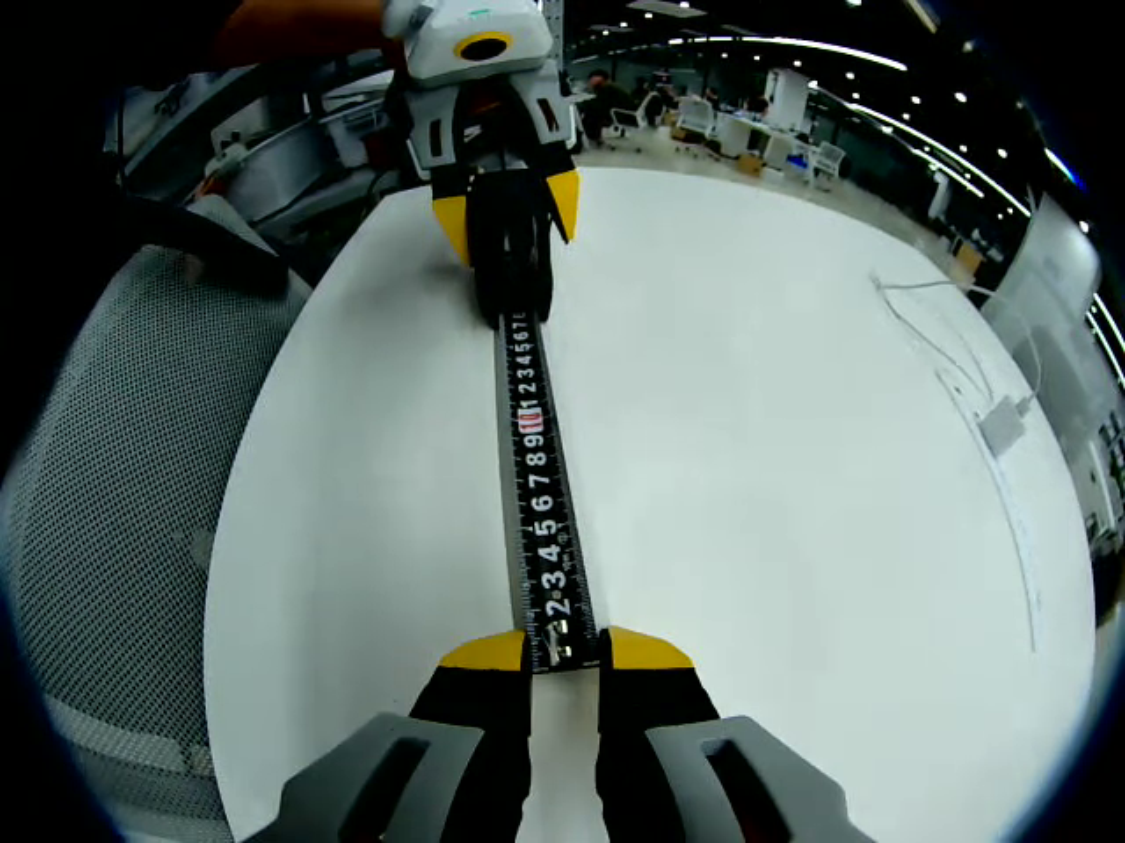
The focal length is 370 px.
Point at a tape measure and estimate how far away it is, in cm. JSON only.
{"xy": [559, 624], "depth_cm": 11.3}
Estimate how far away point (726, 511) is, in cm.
14.6
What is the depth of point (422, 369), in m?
0.188
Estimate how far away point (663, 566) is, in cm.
13.5
